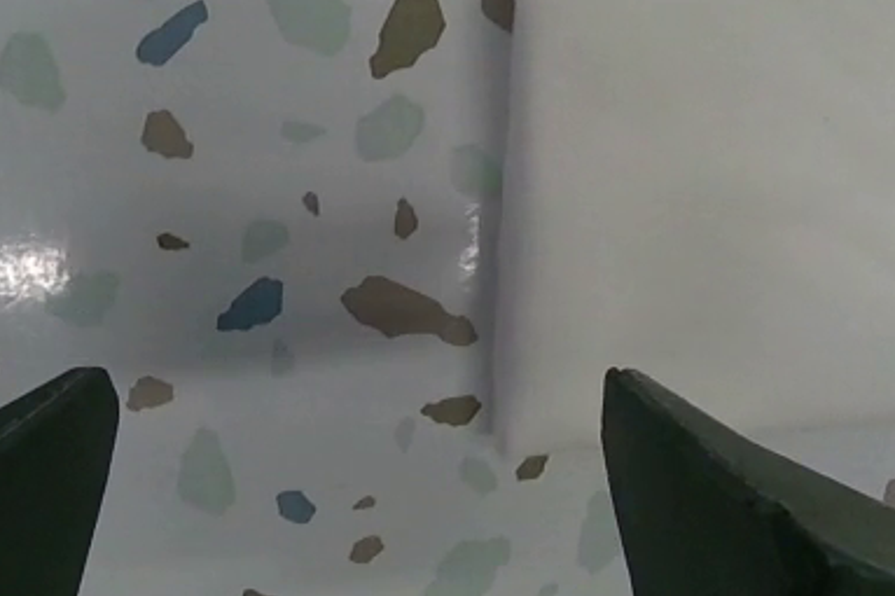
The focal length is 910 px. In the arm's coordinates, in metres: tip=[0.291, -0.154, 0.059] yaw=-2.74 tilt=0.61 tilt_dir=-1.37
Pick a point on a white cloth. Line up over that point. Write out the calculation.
White cloth: pixel (823, 176)
Spot straight below the gripper: (331, 296)
Offset right in the image ≈ 0.112 m
Offset up in the image ≈ 0.024 m
Image right, in the arm's axes = (cos(yaw), sin(yaw)) = (cos(-2.74), sin(-2.74)) = (-0.920, -0.391)
Image up, in the arm's axes = (-sin(yaw), cos(yaw)) = (0.391, -0.920)
Move = offset right · image right + offset up · image up = 0.112 · (-0.920, -0.391) + 0.024 · (0.391, -0.920) = (-0.094, -0.066) m
New position = tip + move = (0.291, -0.154) + (-0.094, -0.066) = (0.197, -0.220) m
Length of the move = √((-0.094)² + (-0.066)²) = 0.115 m
Lined up to begin with (within 0.02 m)? 0.115 ≥ 0.02, so no
